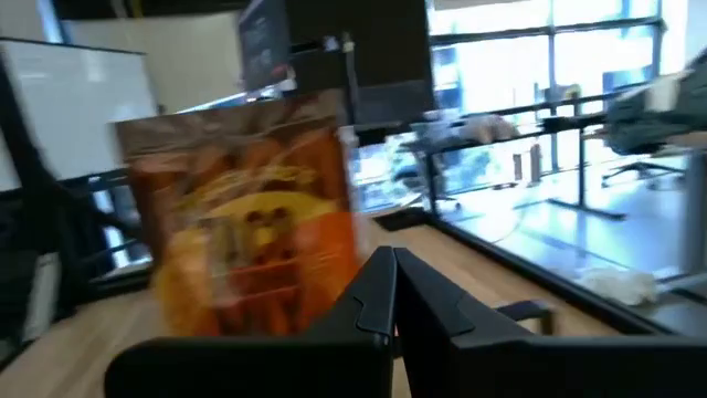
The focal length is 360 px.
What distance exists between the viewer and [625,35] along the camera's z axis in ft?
12.78

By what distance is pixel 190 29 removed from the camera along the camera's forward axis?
283.4 centimetres

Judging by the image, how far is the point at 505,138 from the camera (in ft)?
7.72

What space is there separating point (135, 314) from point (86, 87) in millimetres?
2462

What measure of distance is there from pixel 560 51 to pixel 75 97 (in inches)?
174.19

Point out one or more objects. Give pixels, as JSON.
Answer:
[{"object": "tan-topped jar", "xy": [255, 221]}]

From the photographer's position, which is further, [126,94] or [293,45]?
[126,94]

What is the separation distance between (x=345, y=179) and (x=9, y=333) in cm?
85.1

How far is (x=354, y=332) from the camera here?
5.9cm

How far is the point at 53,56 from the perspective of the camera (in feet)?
7.18

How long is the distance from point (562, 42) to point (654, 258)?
273.9 cm

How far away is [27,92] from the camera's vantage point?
6.846 ft

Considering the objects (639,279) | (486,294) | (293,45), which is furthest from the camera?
(639,279)

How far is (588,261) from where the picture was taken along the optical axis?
7.168 ft

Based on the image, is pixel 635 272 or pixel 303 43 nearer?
pixel 303 43

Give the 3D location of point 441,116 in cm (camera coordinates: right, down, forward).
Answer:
(57.0, -59.2, 252.7)

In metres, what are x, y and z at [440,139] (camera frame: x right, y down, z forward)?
(0.536, -0.409, 2.412)

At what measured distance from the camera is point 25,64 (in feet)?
6.82
